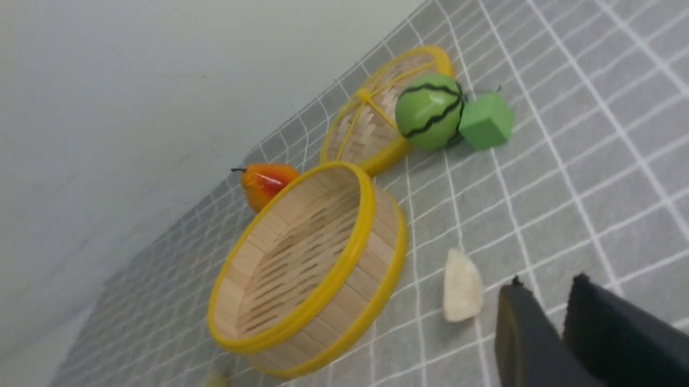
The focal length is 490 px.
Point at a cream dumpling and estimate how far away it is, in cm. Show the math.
Location: (461, 287)
Edges: (443, 285), (483, 286)
Apparent size = sqrt((483 - 443)**2 + (286 - 285)**2) = 40 px
Actual size ~ 3.2 cm
Distance = focal length * actual size / apparent size = 490 * 3.2 / 40 = 39.2 cm
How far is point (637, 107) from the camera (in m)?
0.379
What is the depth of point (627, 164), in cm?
35.5
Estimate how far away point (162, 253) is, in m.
0.964
